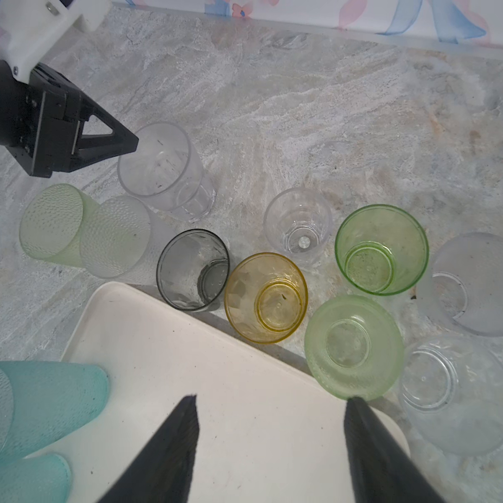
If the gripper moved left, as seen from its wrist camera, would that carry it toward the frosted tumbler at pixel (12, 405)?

Yes

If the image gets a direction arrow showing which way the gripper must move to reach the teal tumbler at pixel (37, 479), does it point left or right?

Left

